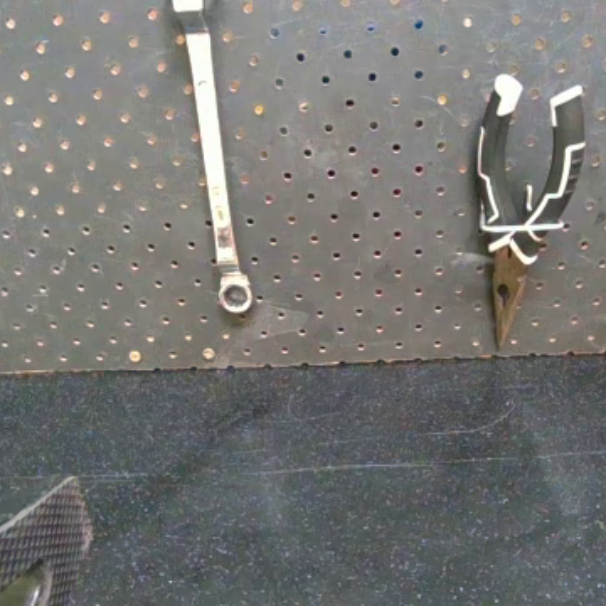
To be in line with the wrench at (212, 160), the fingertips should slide 0.09 m to the left.
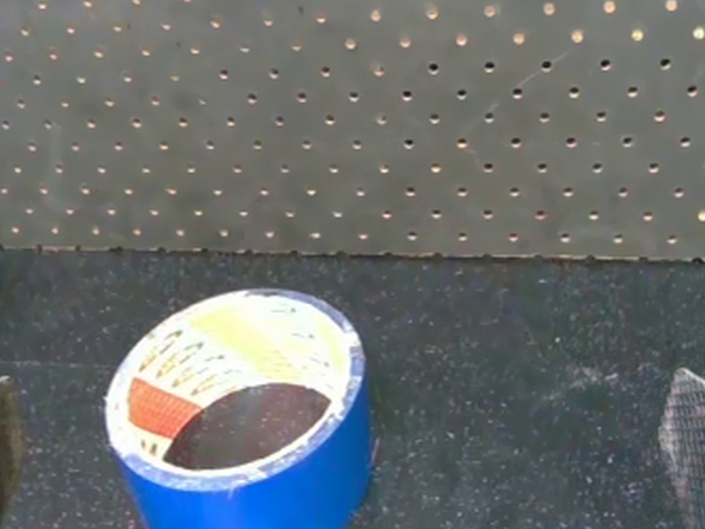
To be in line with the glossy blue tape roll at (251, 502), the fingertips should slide 0.03 m to the left.
